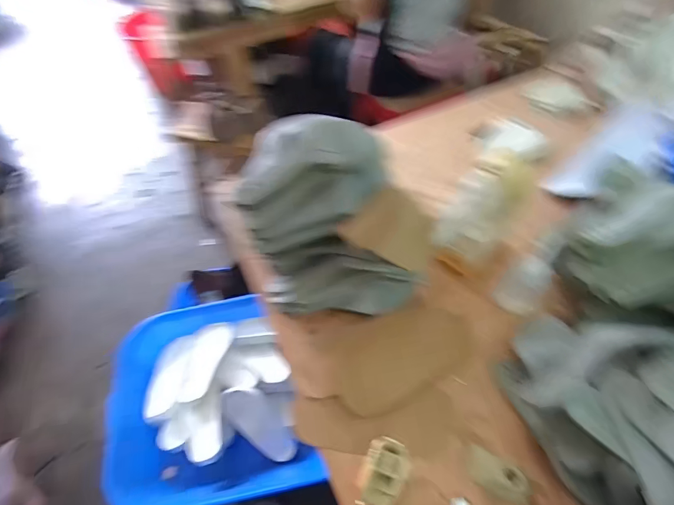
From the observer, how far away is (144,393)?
3.429ft

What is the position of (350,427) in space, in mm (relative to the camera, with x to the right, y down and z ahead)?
(19, 259, 583)

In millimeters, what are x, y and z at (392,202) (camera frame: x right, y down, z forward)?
(88, -80, 627)

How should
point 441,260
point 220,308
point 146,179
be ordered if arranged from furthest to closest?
point 146,179, point 220,308, point 441,260

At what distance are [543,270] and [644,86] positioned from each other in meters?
0.629

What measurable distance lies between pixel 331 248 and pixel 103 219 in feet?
5.402

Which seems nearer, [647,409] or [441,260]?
[647,409]

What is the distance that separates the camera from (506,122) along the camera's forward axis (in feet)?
3.136

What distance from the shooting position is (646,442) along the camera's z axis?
1.519 feet

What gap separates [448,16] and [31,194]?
203.1 cm

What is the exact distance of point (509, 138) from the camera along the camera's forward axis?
0.934 m

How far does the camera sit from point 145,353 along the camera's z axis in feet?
3.535

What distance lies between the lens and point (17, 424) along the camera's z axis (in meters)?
1.161

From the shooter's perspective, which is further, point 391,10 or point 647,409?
point 391,10

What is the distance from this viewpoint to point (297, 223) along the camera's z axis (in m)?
0.621

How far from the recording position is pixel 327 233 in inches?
24.77

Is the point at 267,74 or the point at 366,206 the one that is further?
the point at 267,74

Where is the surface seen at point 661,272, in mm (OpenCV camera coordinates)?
(470, 28, 574)

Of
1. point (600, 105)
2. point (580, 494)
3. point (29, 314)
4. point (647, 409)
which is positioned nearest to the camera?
point (647, 409)

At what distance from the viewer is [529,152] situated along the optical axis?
3.011ft

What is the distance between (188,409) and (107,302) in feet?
3.084

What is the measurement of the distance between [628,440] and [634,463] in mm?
25
